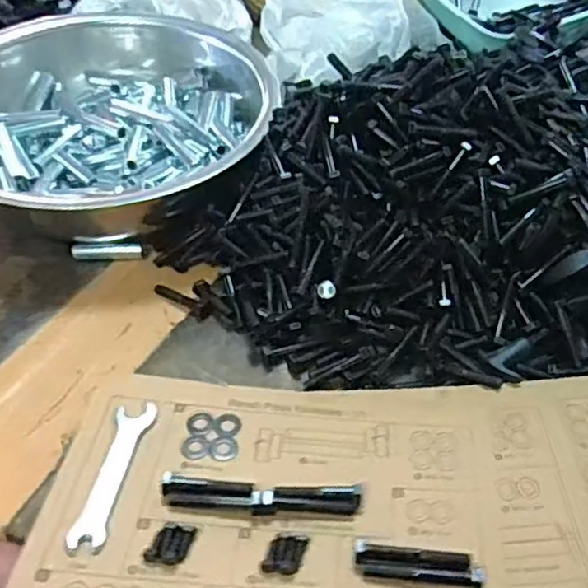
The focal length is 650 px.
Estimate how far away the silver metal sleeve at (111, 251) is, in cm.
64.3
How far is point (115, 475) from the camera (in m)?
0.434
